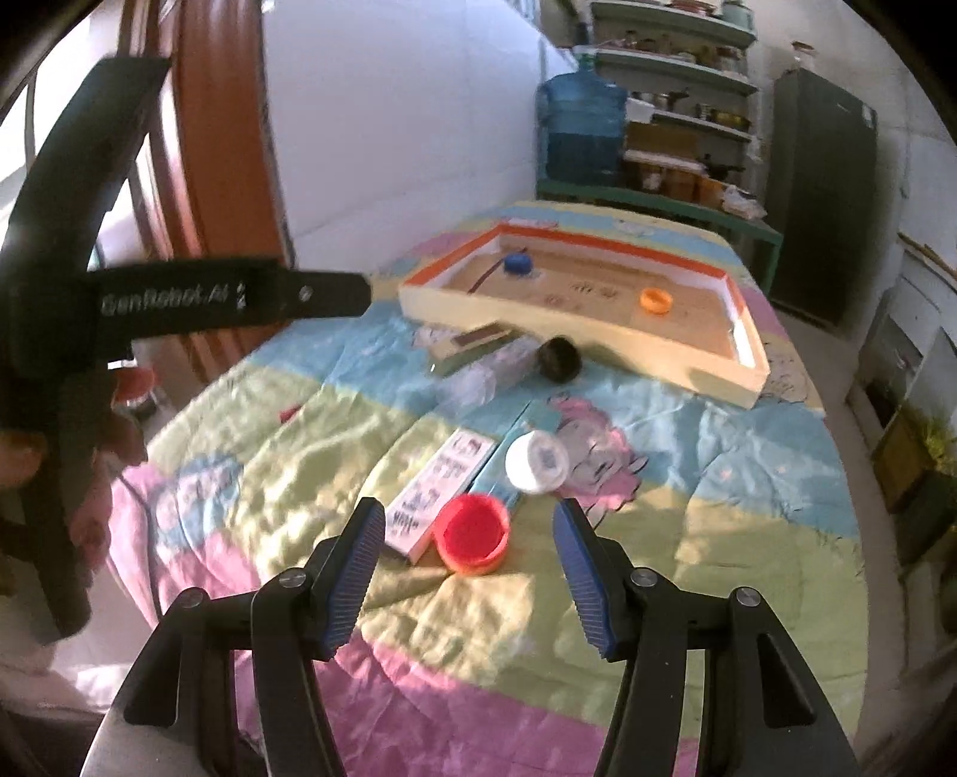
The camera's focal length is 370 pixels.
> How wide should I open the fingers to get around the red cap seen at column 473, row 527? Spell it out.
thirty-one millimetres
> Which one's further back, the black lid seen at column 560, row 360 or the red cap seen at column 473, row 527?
the black lid
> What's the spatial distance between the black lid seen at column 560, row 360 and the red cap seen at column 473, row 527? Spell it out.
one hundred thirty-three millimetres
